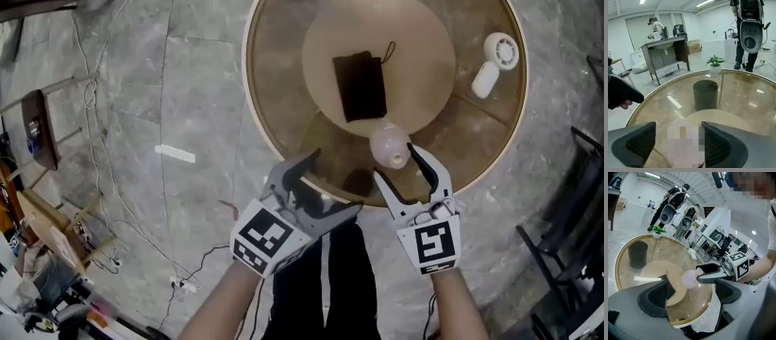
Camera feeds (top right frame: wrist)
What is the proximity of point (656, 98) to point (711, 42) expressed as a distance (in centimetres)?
202.5

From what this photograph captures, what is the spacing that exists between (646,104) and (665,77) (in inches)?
58.14

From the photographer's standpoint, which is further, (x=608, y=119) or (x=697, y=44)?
(x=697, y=44)

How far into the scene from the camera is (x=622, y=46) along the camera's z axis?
2.61m

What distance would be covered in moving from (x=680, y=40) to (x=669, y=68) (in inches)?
40.80

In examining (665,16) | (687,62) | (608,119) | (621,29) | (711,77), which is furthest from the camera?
(665,16)

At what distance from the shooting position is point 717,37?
16.184ft

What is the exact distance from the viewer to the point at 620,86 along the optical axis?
0.14 m

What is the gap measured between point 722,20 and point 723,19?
0.405 ft

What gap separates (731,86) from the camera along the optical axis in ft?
1.43

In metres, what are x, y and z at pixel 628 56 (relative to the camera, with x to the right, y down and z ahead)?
(-3.035, -1.378, 2.954)

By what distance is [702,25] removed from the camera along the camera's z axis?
16.887ft

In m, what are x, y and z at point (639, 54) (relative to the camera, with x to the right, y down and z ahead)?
(-2.325, -1.367, 2.931)

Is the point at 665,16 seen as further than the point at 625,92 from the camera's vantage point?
Yes

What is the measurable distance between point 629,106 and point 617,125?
342 millimetres

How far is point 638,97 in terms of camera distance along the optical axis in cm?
15.8

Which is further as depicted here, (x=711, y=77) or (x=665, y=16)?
(x=665, y=16)

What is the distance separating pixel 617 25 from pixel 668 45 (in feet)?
11.91

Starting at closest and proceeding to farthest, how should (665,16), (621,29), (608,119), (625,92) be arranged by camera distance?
(625,92) → (608,119) → (621,29) → (665,16)

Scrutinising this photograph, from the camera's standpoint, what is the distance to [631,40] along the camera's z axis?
288.9 cm

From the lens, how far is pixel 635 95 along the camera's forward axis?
0.15 meters

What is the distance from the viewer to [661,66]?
1.70 m

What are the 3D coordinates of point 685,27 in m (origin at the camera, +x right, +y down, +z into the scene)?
(-0.325, -3.709, 4.561)
